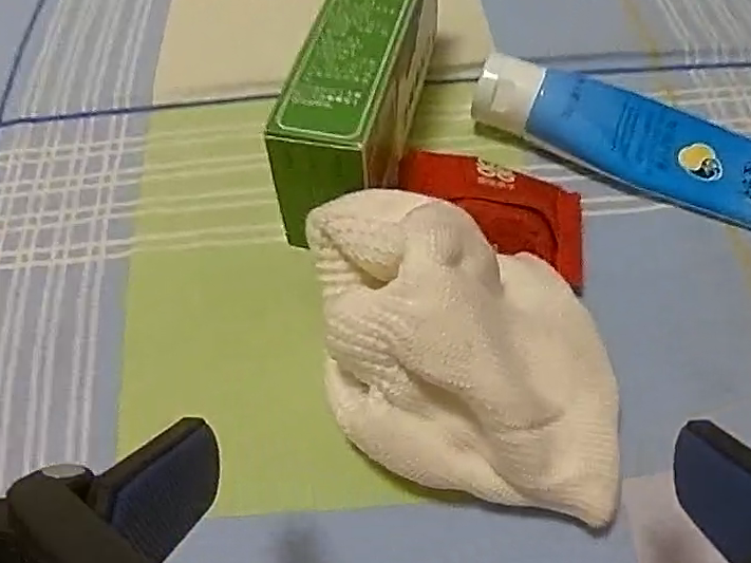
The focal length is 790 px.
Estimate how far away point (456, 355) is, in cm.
18.4
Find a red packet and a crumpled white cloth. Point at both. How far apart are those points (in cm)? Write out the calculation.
Red packet: at (503, 208), depth ≈ 24.6 cm
Crumpled white cloth: at (470, 369), depth ≈ 18.4 cm
Difference across the image ≈ 4.2 cm
Depth difference = 24.6 - 18.4 = 6.2 cm
Distance = sqrt(difference across the image^2 + depth difference^2) = sqrt(4.2^2 + 6.2^2) = 7.5 cm
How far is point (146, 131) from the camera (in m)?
0.288
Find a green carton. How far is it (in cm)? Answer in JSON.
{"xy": [354, 71], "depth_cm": 23.4}
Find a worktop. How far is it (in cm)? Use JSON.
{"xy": [68, 242], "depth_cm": 25.6}
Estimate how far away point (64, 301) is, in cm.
24.2
